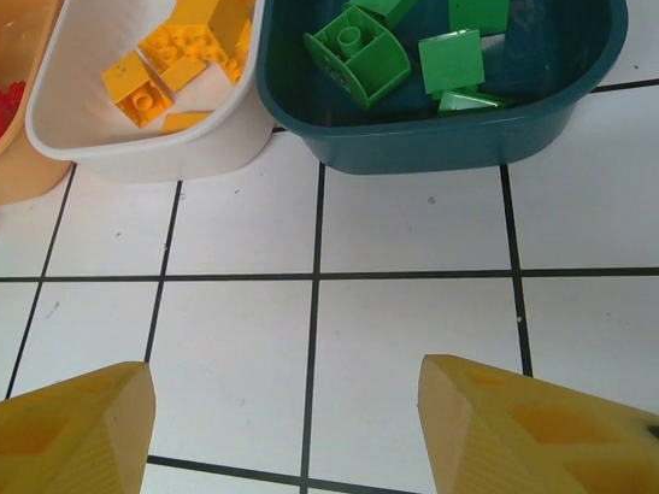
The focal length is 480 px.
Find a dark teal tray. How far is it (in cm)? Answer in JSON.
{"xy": [560, 42], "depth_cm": 25.6}
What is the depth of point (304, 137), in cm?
22.9
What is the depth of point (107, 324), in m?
0.297
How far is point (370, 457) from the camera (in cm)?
21.6
